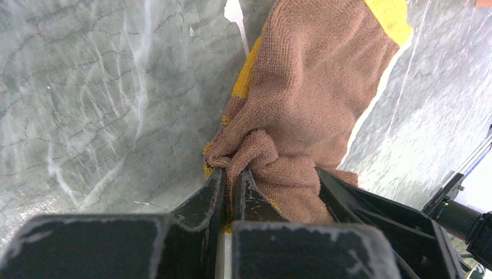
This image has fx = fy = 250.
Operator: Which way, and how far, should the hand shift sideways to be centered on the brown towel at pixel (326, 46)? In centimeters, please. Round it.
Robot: 5 right
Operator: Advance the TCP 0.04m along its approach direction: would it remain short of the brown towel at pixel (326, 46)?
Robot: Yes
